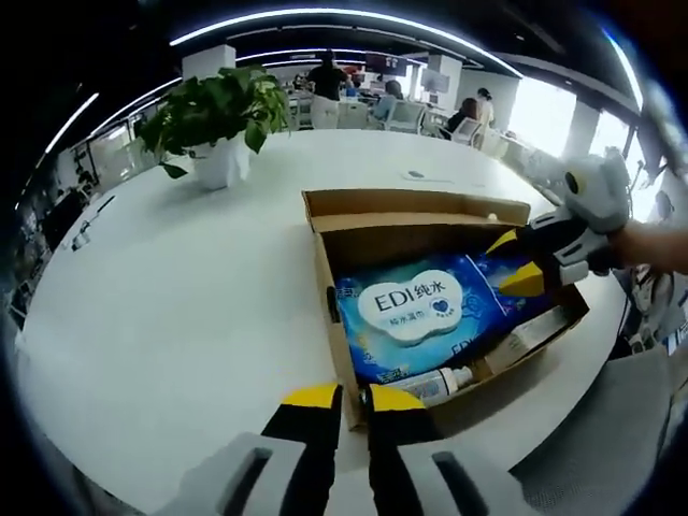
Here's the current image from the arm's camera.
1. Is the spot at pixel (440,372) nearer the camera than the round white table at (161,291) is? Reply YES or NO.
YES
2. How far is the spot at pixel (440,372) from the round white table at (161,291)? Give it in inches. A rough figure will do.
14 in
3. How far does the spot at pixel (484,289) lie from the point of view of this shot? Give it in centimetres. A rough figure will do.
22 cm
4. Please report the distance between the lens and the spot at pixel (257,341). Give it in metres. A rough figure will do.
0.21 m
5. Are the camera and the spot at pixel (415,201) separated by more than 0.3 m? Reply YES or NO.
YES
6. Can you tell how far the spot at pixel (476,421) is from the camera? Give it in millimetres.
170 mm
